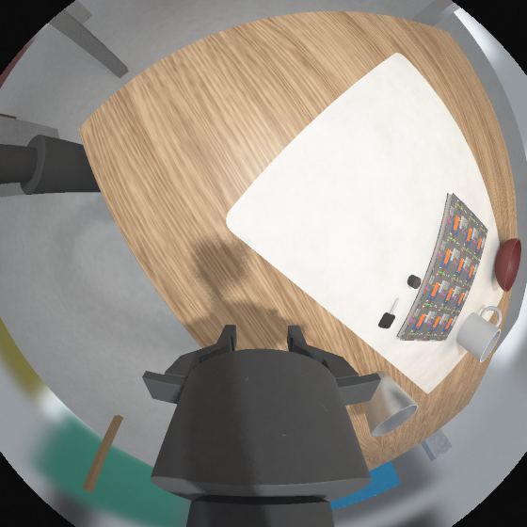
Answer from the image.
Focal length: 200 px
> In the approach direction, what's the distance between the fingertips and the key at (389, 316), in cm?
Close to 8.1 cm.
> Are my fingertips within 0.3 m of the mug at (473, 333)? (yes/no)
no
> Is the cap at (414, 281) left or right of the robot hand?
I'm going with right.
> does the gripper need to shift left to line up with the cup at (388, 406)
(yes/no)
no
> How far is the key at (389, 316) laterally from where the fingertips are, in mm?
168 mm right, more or less.
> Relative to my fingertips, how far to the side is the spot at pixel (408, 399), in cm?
About 20.7 cm right, I think.
